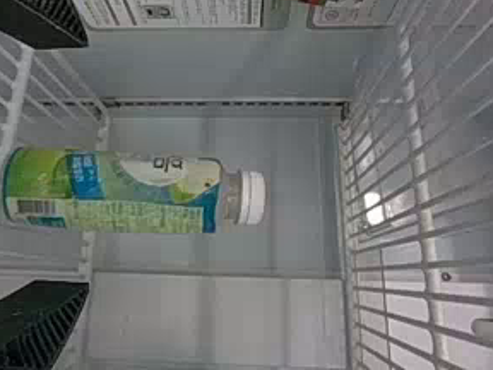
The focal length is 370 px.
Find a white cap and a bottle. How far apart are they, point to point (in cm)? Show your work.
White cap: at (254, 180), depth ≈ 26.4 cm
Bottle: at (112, 192), depth ≈ 24.9 cm
Offset in the image plane ≈ 9.6 cm
Depth offset = 26.4 - 24.9 = 1.5 cm
Distance = sqrt(offset in the image plane^2 + depth offset^2) = sqrt(9.6^2 + 1.5^2) = 9.7 cm
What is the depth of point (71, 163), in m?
0.249
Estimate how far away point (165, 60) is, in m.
0.349
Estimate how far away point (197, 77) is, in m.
0.377
